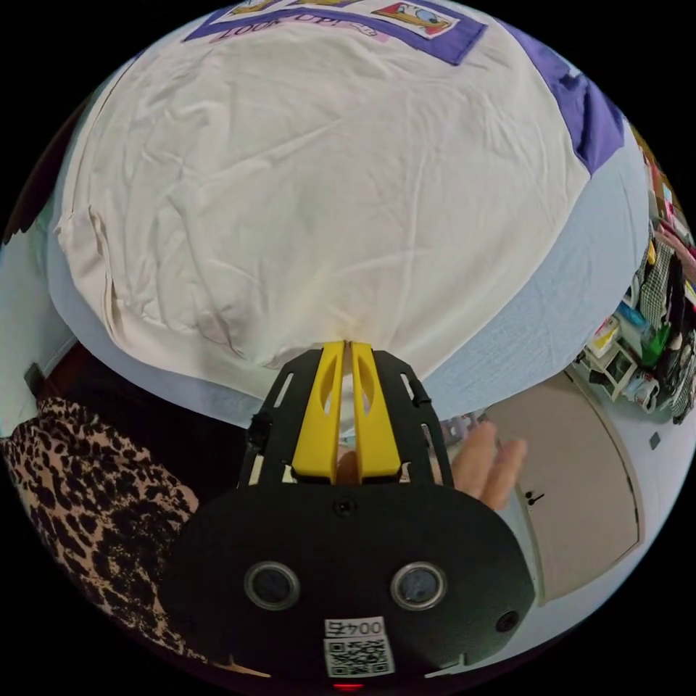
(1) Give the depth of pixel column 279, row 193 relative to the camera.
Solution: 12.4cm
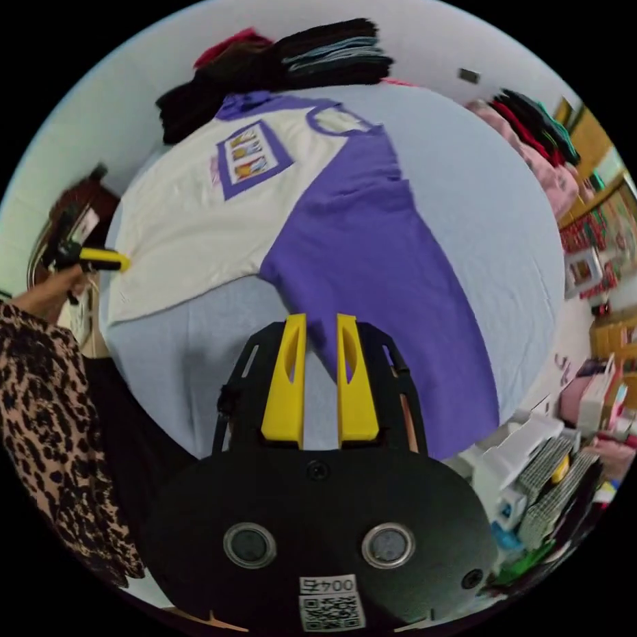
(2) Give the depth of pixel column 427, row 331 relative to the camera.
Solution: 26.4cm
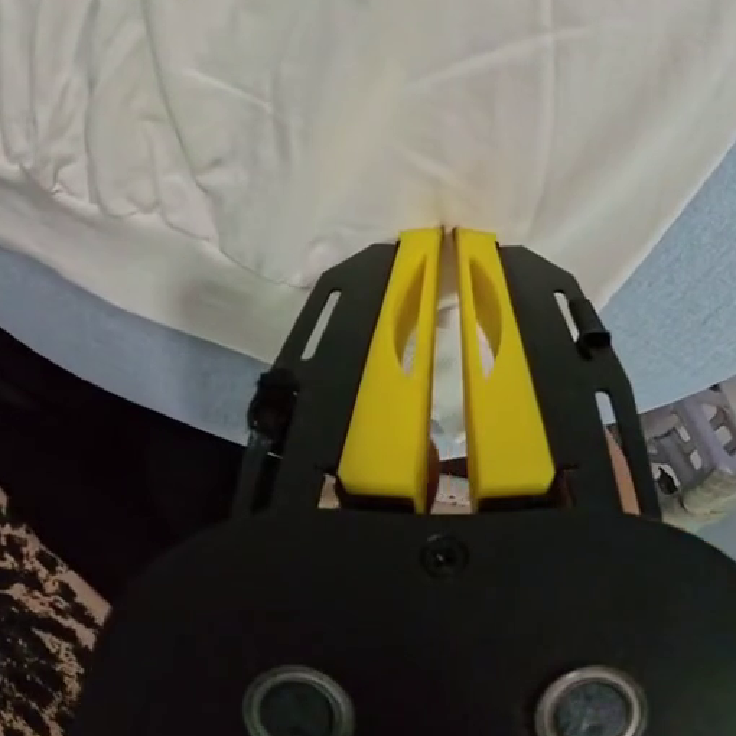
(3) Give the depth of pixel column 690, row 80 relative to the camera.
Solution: 12.2cm
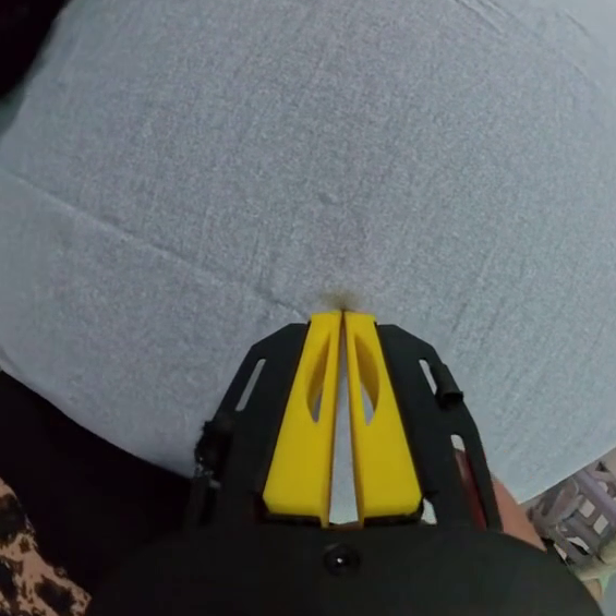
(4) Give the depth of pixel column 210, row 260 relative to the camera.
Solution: 19.7cm
